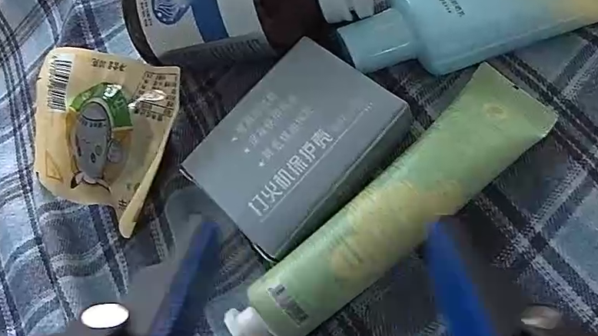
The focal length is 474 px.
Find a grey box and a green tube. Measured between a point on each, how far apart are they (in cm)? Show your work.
Grey box: at (302, 144), depth ≈ 14.4 cm
Green tube: at (402, 191), depth ≈ 13.1 cm
Gap in the image plane ≈ 3.1 cm
Depth gap = 14.4 - 13.1 = 1.3 cm
Distance = √(gap in the image plane² + depth gap²) = √(3.1² + 1.3²) = 3.4 cm
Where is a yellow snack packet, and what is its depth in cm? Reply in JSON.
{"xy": [102, 129], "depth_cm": 15.7}
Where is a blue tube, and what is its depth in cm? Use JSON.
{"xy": [486, 14], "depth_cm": 15.3}
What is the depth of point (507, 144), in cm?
13.2
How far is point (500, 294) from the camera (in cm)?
8.0
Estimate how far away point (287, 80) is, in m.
0.158
